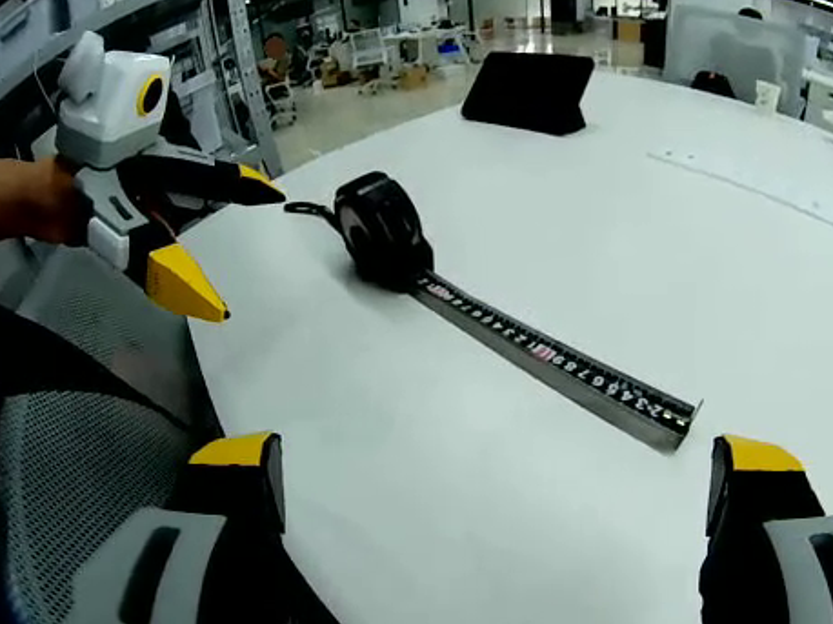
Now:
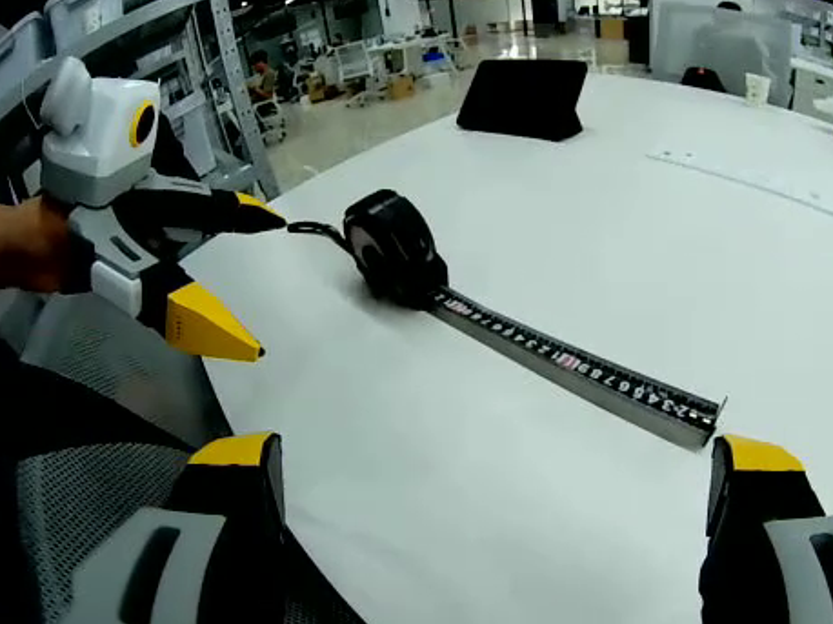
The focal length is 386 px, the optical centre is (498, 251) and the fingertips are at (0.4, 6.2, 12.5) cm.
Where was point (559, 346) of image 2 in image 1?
[536, 336]
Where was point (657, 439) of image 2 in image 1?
[630, 438]
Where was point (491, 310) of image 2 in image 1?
[473, 296]
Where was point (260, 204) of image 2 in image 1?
[262, 178]
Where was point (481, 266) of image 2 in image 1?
[470, 253]
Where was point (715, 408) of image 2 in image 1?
[691, 410]
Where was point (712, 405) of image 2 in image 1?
[687, 407]
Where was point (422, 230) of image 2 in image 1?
[409, 212]
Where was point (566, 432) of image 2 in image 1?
[537, 423]
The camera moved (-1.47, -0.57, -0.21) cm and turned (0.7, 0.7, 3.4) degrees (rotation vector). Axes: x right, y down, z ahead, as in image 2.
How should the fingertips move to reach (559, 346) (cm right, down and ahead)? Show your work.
In image 1: (536, 336)
Lens distortion: small
With the camera's turn undone = (536, 336) rotated by (-0.7, -0.7, -3.4) degrees = (536, 339)
Parallax in x = 536 - 559 = -23 px
Pixels from centre = 536 - 498 = 38 px
Depth = (focal length × move right - pixels from centre × move ahead) / parallax = (386 × (-1.47) - 38 × (-0.21)) / (-23) = (-567.42 - (-7.98)) / (-23) = -559.44 / (-23) = 24.3 cm
Right of the camera ≈ 4.0 cm
Down from the camera ≈ 6.2 cm
From the fingertips = (right, down, depth) - fingertips = (4.0, 6.2, 24.3) - (0.4, 6.2, 12.5) = (3.6, 0.0, 11.8) cm
If I closed now, would that point be between the fingertips? no
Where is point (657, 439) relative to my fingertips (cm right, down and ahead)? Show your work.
In image 1: (630, 438)
Lens distortion: too large to triangulate
Depth by eye ≈ 19.3 cm
Right of the camera ≈ 9.3 cm
Down from the camera ≈ 11.0 cm
From the fingertips = (right, down, depth) - fingertips = (9.3, 11.0, 19.3) - (0.4, 6.2, 12.5) = (8.9, 4.8, 6.8) cm
If I closed now, would that point be between the fingertips? no
